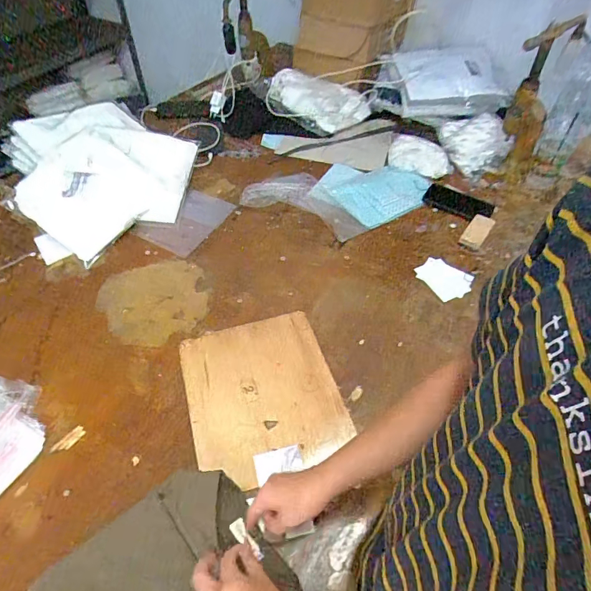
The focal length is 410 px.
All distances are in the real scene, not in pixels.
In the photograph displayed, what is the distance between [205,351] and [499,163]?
887 millimetres

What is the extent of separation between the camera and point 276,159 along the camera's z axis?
1137mm

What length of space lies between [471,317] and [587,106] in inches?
26.20

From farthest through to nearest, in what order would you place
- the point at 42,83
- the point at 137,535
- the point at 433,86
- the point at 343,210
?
the point at 42,83 → the point at 433,86 → the point at 343,210 → the point at 137,535

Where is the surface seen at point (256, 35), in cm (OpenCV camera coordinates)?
(-10.8, -71.0, 111.3)

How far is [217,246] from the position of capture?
92.6 centimetres

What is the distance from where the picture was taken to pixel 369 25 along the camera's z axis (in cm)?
130.9

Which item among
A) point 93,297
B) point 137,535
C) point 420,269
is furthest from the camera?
point 420,269

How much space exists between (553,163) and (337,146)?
550 mm

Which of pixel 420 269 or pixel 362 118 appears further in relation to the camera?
pixel 362 118

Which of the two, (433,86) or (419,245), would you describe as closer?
(419,245)

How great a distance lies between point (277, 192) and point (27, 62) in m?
1.42

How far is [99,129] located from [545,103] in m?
1.06

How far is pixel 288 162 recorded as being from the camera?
1.14 meters

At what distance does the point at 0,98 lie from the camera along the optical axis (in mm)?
1613

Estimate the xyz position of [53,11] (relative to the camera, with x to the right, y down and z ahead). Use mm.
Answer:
(-902, -1057, 1491)

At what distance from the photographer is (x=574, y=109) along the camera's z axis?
1.02 meters

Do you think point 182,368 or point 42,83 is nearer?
point 182,368

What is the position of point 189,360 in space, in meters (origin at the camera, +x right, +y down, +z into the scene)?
(-0.189, 0.115, 0.735)

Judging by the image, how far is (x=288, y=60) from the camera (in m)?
1.28

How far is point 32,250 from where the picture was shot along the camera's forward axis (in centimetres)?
86.7

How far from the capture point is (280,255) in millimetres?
912

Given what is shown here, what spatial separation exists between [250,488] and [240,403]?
135 millimetres
